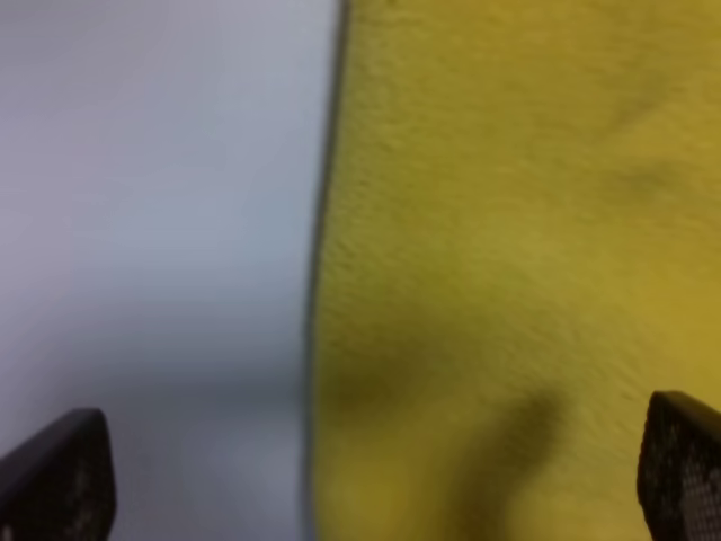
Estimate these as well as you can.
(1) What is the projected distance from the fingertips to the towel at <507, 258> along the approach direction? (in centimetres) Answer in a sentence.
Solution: Projected onto the approach axis, the distance from the fingertips to the towel at <507, 258> comes to 3.7 centimeters.
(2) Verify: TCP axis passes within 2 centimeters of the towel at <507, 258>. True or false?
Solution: False.
